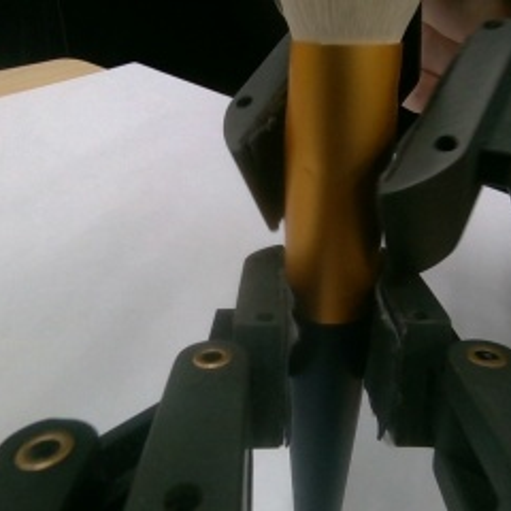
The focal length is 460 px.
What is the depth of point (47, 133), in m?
0.391
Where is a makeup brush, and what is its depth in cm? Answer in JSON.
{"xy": [345, 30], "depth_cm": 6.6}
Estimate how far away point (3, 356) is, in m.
0.214
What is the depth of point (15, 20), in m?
1.179
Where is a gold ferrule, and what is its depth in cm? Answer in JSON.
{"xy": [343, 75], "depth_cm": 6.8}
